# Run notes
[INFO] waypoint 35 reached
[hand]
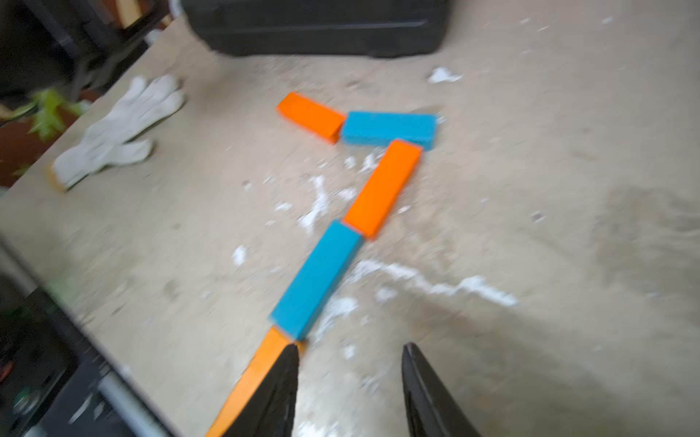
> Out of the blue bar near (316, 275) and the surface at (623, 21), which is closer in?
the blue bar near (316, 275)
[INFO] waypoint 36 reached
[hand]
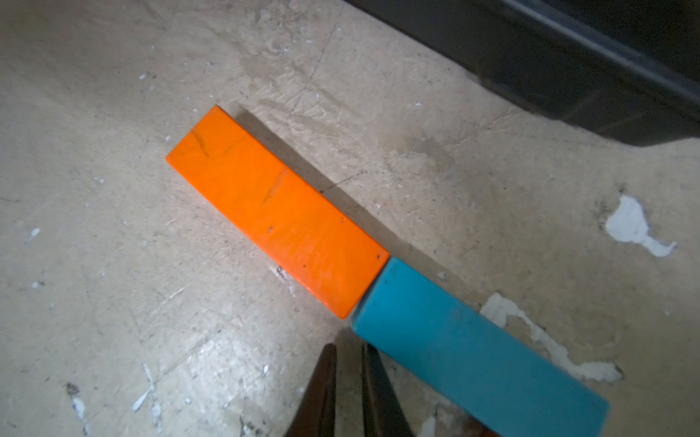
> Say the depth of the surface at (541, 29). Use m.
0.079m
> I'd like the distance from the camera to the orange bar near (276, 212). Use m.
0.092m
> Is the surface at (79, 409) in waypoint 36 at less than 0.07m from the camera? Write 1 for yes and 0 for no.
0
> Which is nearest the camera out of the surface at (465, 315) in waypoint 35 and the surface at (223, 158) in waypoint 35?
the surface at (465, 315) in waypoint 35
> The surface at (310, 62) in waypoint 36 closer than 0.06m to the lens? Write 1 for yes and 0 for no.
0
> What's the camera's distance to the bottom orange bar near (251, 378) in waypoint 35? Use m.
0.177m
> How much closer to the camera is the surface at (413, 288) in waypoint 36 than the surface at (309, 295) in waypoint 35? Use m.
0.100m
